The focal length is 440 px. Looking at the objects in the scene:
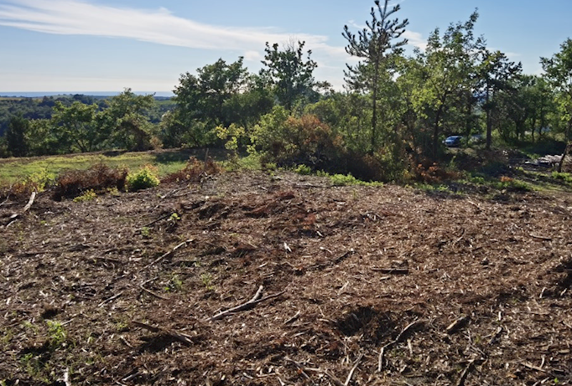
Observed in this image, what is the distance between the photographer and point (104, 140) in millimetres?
38034

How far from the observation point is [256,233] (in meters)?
7.56

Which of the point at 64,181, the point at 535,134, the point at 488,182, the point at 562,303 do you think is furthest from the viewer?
the point at 535,134

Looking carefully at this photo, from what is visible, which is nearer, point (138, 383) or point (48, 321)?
point (138, 383)

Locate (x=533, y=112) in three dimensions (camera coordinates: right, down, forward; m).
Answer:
(23.29, -7.53, 37.70)

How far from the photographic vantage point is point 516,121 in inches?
1468

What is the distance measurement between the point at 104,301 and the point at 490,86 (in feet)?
93.9

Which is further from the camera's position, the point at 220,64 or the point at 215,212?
the point at 220,64

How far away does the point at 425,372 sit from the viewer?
372cm

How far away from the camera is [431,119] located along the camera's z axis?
2242cm

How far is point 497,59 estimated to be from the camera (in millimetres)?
24153

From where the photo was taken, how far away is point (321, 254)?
21.4ft

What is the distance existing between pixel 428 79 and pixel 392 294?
16441 mm

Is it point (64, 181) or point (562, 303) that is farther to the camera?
point (64, 181)

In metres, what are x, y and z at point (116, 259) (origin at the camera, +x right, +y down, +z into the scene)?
(-2.39, 0.92, 6.84)

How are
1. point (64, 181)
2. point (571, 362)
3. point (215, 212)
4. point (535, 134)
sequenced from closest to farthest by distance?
point (571, 362) → point (215, 212) → point (64, 181) → point (535, 134)

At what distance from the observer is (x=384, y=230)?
7307 millimetres

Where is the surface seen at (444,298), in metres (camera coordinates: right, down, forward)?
(1.76, 1.15, 4.76)

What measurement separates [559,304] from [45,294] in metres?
5.91

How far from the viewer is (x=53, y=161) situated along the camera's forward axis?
21538mm

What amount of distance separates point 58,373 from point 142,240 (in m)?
3.47

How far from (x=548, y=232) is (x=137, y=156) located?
77.6ft

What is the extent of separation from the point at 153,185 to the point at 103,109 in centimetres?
3079
